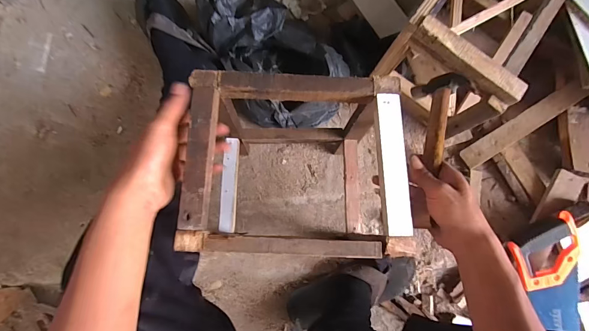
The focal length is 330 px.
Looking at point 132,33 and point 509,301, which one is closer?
point 509,301

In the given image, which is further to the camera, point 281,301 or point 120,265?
point 281,301

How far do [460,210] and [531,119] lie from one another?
502mm

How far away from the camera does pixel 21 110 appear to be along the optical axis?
725mm

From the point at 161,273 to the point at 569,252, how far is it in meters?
0.739

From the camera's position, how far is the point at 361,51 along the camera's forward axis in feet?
2.349

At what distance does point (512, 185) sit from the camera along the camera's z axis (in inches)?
28.15

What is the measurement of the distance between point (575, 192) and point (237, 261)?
2.324ft

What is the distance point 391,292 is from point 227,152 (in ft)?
1.411

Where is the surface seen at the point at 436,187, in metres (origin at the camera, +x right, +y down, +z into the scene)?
(0.175, 0.028, 0.409)

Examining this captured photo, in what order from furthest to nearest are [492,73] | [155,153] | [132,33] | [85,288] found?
[132,33], [492,73], [155,153], [85,288]

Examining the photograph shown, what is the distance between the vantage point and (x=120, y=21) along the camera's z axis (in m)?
0.784

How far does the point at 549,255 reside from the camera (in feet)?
2.262

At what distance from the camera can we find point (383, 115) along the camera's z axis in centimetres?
39.9

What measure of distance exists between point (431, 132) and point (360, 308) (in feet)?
1.090

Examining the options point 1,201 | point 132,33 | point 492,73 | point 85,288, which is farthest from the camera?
point 132,33

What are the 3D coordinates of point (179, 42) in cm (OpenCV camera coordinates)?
(-23.2, -24.9, 67.2)

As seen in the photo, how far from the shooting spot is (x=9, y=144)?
0.710m

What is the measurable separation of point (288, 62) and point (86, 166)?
0.473m

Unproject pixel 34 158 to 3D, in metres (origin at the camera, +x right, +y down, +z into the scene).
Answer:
(-0.542, -0.014, 0.694)

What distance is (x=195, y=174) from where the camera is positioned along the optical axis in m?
0.374

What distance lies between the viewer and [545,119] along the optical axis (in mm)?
731

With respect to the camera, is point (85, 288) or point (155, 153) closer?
point (85, 288)
